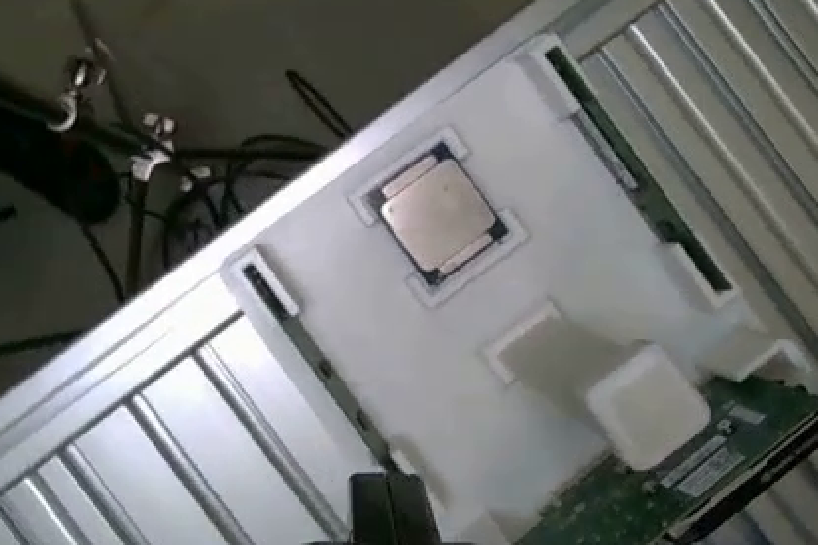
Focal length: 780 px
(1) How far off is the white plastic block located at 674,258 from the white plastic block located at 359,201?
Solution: about 144 mm
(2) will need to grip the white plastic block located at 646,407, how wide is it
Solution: about 27 mm
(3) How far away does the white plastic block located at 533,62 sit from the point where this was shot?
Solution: about 351 mm
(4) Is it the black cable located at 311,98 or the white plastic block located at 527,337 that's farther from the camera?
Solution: the black cable
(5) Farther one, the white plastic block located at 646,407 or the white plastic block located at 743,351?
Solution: the white plastic block located at 743,351
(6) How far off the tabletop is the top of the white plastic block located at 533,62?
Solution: about 32 mm
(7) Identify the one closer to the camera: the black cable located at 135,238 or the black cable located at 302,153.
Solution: the black cable located at 135,238
